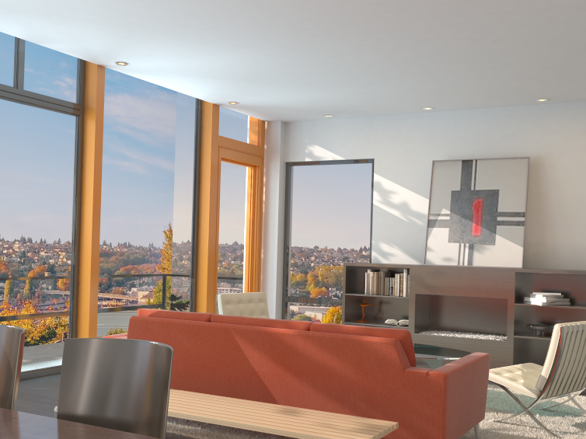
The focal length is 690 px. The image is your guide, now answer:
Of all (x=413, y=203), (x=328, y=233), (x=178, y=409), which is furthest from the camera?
(x=328, y=233)

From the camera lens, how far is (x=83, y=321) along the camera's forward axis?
281 inches

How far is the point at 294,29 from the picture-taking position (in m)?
5.85

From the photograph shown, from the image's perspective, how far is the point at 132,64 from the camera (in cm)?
715

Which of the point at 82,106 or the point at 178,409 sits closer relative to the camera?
the point at 178,409

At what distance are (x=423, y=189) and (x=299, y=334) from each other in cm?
513

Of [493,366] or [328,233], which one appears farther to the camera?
[328,233]

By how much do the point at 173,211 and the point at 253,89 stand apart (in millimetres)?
1798

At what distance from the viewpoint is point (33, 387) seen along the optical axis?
20.5 ft

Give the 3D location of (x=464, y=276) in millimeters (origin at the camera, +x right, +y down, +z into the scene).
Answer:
(1990, 667, 7906)

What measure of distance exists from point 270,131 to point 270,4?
4748mm

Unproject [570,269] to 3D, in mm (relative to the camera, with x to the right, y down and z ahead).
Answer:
(3269, 584, 7960)

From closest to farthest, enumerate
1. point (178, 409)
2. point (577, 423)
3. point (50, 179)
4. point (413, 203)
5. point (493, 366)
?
point (178, 409) → point (577, 423) → point (50, 179) → point (493, 366) → point (413, 203)

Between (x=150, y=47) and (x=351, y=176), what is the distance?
12.6ft

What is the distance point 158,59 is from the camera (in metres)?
6.93

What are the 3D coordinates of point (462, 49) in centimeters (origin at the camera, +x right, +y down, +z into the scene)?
(152, -153, 619)

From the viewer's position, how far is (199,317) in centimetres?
469

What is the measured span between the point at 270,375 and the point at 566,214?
509 centimetres

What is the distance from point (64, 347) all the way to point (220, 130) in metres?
7.02

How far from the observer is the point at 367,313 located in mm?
9065

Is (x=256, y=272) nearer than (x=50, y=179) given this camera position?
No

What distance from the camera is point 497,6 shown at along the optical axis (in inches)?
201

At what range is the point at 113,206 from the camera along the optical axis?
302 inches
